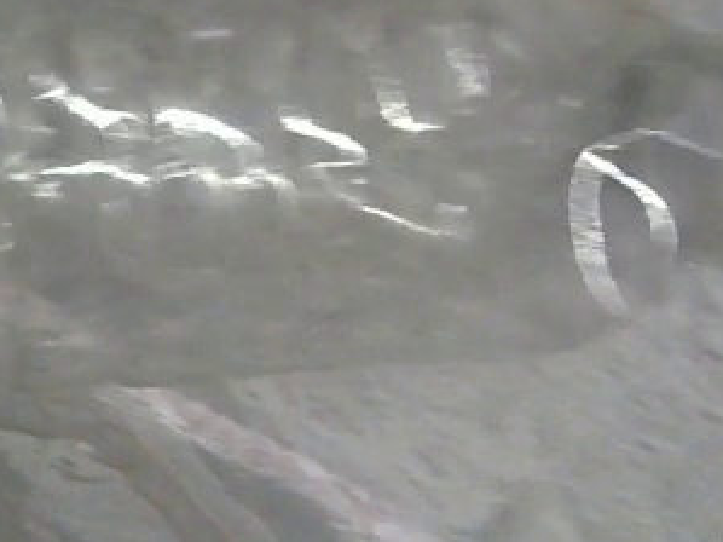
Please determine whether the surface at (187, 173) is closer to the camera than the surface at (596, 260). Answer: yes
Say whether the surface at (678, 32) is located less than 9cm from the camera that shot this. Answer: no
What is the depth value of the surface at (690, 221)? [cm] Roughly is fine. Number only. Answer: 16
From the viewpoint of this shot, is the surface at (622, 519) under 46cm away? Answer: yes
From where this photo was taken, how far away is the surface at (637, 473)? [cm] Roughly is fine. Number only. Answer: 19
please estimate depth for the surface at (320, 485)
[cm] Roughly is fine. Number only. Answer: 17
